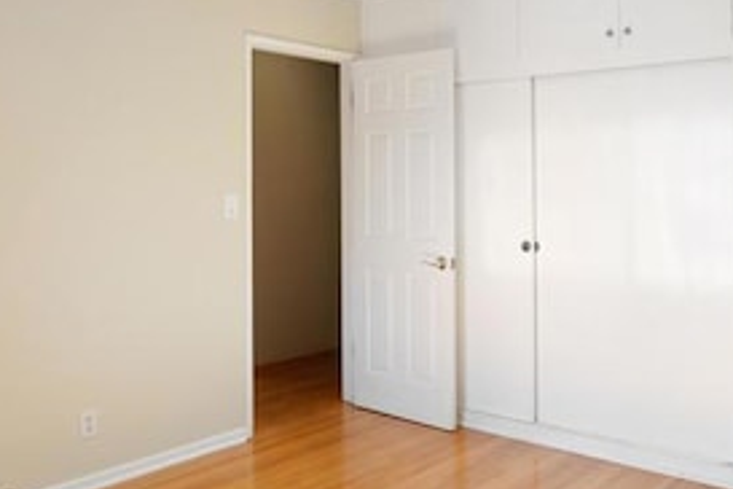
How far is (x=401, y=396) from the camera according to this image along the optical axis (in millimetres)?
4667

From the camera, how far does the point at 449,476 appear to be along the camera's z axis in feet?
12.2

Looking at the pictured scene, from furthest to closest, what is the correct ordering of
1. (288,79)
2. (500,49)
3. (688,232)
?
(288,79)
(500,49)
(688,232)

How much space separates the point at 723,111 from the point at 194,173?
8.34 ft

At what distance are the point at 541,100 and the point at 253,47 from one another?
1.56 m

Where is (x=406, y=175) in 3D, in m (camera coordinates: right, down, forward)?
(0.25, -0.40, 4.56)

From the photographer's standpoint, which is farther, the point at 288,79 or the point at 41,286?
the point at 288,79

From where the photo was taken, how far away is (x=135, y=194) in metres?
3.84

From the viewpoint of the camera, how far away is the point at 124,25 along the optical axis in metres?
3.75

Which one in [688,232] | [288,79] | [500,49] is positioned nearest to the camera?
[688,232]

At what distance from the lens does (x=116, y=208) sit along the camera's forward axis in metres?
3.78

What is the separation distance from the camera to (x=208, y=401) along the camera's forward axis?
13.7 feet

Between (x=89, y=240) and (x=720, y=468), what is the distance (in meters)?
2.99

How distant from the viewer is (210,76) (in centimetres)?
410

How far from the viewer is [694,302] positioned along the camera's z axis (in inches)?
138

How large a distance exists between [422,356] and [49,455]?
1.92m

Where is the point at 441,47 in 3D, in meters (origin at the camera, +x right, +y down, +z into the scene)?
(0.44, -1.12, 4.44)

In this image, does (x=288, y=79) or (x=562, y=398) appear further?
(x=288, y=79)

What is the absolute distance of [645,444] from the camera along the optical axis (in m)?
3.73

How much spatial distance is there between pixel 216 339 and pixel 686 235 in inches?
94.1

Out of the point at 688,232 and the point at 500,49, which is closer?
the point at 688,232

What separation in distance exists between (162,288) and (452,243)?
1506 millimetres

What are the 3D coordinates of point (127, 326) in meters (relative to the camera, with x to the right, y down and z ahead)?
(-1.07, 0.37, 3.84)
